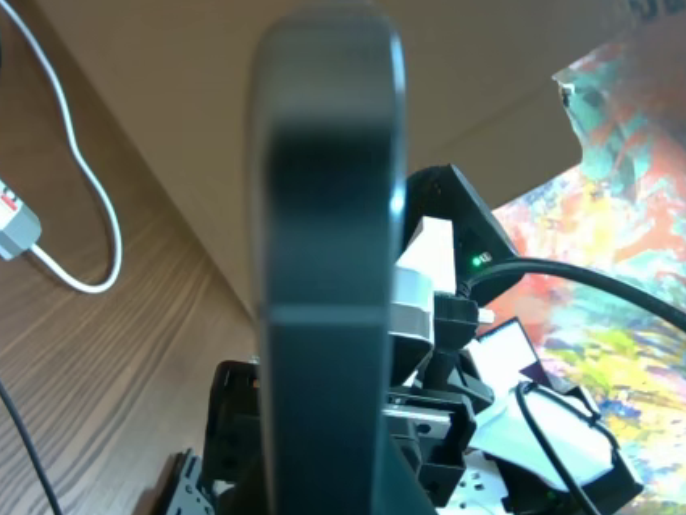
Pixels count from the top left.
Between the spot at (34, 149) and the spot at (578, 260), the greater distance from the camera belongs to the spot at (578, 260).
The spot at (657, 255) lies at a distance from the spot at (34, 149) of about 2.49 m.
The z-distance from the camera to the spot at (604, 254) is 2.37 m.
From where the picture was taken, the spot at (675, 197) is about 2.28 m away.
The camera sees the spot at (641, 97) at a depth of 2.18 m.
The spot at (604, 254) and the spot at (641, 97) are 0.68 m apart.
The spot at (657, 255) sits 2.35 m from the camera.
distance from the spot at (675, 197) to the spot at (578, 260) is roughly 0.48 m
